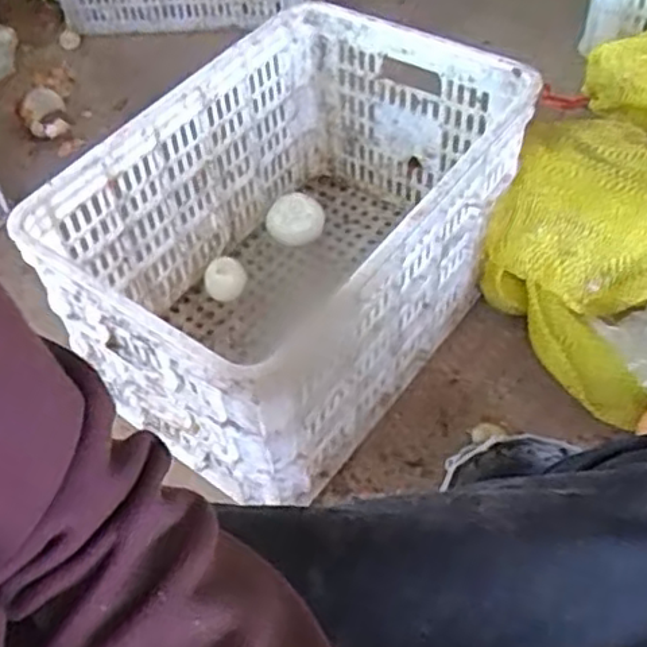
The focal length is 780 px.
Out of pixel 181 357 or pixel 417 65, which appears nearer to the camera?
pixel 181 357

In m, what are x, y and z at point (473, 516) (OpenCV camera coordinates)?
(0.069, 0.089, 0.369)

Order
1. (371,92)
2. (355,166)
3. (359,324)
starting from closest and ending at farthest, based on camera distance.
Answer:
(359,324) → (371,92) → (355,166)

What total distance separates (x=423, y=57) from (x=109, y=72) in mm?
728

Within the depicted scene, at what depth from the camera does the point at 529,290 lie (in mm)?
886

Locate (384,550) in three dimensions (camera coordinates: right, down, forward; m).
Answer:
(0.027, 0.102, 0.356)

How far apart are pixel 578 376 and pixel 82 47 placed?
1.117m

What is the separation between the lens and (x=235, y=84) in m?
0.948

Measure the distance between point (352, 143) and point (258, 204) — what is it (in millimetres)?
157

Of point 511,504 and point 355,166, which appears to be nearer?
point 511,504

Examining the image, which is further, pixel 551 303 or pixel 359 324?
pixel 551 303

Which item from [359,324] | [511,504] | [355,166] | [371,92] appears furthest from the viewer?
[355,166]

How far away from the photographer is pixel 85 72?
4.660 ft

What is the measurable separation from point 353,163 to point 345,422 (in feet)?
1.388

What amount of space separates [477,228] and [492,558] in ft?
1.967

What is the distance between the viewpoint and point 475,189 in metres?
0.830

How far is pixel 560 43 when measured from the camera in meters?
1.317

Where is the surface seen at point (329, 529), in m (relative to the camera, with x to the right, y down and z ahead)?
(0.002, 0.098, 0.375)

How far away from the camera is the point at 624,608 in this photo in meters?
0.339

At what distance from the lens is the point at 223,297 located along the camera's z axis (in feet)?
3.321

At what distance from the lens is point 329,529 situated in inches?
14.75

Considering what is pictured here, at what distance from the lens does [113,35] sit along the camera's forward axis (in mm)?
1460

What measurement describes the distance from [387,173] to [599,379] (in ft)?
1.313
